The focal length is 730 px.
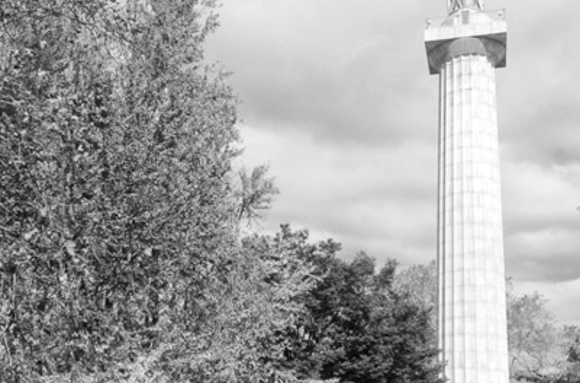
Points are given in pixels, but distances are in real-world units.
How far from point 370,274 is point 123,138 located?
2541 cm

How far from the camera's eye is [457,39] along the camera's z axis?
185ft

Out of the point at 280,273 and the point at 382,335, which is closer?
the point at 280,273

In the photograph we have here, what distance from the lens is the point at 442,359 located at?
49.2m

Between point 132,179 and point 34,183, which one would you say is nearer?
point 34,183

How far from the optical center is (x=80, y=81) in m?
13.9

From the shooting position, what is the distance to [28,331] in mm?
6162

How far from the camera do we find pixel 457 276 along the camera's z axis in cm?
5070

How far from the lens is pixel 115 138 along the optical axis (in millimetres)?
16242

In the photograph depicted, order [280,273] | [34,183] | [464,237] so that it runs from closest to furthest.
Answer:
[34,183] < [280,273] < [464,237]

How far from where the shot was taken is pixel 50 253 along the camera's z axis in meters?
5.93

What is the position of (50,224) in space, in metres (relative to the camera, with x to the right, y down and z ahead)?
(-1.99, 0.27, 5.90)

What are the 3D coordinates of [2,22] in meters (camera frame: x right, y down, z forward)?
(-2.65, -1.56, 6.54)

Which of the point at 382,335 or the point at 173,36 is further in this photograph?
the point at 382,335

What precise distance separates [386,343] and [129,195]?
2454cm

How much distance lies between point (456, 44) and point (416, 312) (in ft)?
75.5

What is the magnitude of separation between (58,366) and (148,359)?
2.96 metres

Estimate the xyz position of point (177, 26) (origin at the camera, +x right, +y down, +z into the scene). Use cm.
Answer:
(-298, -434, 1932)

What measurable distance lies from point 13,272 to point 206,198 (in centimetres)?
1346

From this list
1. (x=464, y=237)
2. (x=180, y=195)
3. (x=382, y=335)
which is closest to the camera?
(x=180, y=195)

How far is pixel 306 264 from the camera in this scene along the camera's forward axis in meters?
32.8

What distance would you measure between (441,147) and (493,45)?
8.63 meters

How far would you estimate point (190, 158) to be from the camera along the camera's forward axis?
62.9ft
